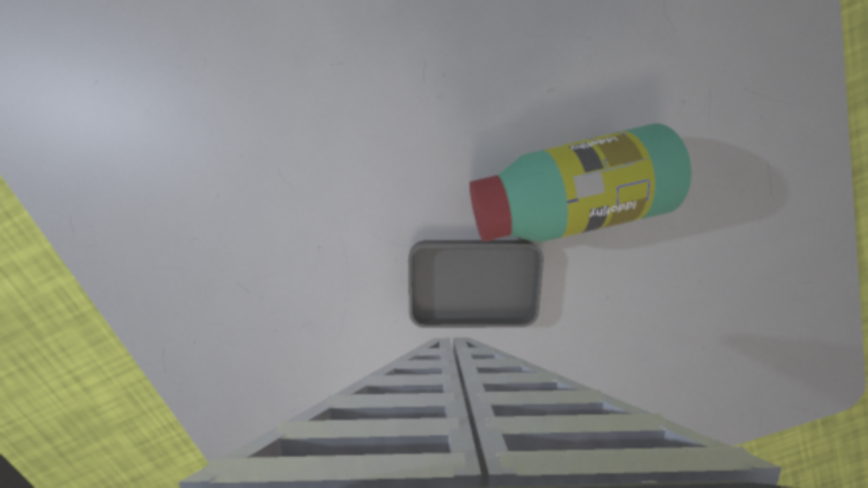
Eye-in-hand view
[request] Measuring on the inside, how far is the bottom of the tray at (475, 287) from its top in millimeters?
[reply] 8
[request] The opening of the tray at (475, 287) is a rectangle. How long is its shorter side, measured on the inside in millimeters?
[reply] 46
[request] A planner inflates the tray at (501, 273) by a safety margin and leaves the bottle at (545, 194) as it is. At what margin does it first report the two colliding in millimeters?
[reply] 7
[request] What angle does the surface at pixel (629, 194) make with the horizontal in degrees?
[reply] 11
